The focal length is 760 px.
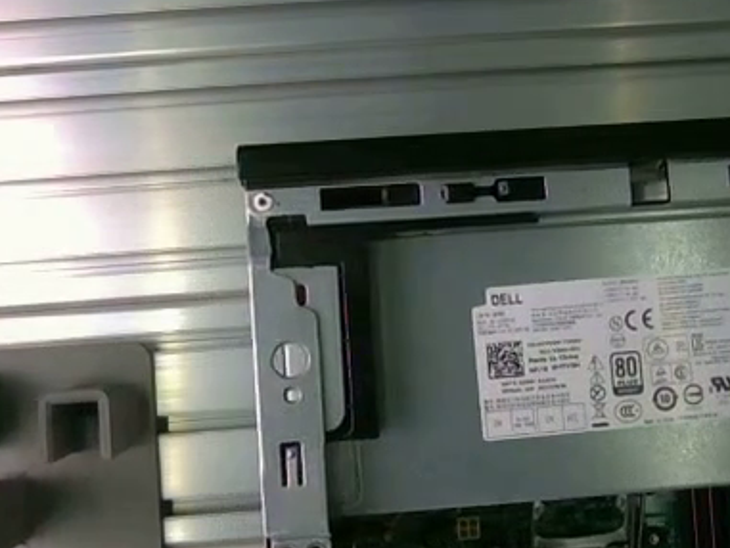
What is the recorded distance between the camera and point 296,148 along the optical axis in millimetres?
201

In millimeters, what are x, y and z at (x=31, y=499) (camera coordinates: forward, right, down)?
(351, -158, 107)

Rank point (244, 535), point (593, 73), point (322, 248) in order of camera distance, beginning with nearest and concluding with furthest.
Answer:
point (322, 248) → point (244, 535) → point (593, 73)

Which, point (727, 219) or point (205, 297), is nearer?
point (727, 219)

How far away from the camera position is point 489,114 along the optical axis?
1.250 ft

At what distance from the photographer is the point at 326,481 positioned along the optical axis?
8.15 inches

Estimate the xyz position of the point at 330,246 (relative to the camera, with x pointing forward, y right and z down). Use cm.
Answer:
(20.2, -0.9, -0.7)

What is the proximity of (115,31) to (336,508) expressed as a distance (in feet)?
0.901

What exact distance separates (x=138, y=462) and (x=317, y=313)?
0.202 m

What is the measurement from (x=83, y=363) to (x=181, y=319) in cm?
5.1

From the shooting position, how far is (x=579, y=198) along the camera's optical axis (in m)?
0.206

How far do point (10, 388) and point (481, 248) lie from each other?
0.835ft

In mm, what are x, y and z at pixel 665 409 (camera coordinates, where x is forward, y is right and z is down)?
(214, 84, 38)

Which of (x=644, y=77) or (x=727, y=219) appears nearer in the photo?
(x=727, y=219)

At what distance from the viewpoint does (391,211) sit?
204 millimetres

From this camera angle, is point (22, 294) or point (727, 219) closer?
point (727, 219)

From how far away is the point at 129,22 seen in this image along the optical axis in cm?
37.4

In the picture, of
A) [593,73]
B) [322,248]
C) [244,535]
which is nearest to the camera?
[322,248]

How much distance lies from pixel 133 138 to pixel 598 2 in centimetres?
24.4

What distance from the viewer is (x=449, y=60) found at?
1.252 ft

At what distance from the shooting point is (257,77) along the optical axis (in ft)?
1.233

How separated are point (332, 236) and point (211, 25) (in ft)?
0.716

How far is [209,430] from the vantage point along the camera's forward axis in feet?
1.192
